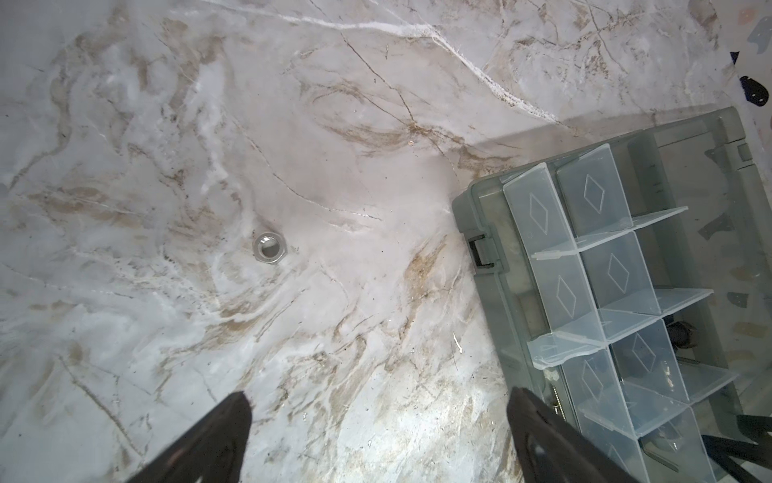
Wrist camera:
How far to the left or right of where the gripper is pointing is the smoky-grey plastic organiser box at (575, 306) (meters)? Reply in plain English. Should be 0.167 m to the right.
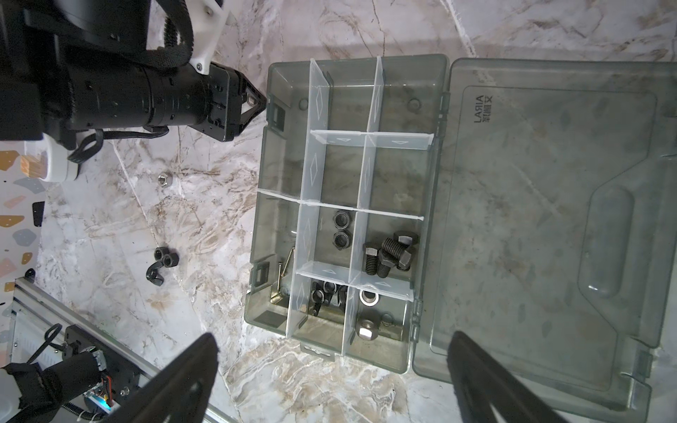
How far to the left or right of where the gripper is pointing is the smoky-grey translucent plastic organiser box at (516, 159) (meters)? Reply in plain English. Should be 0.193 m to the right.
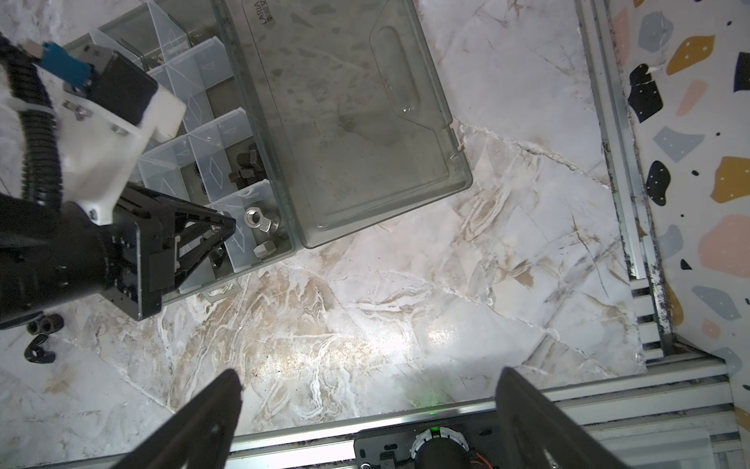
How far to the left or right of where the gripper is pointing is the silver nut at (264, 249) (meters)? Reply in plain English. Should be 0.118 m to the left.
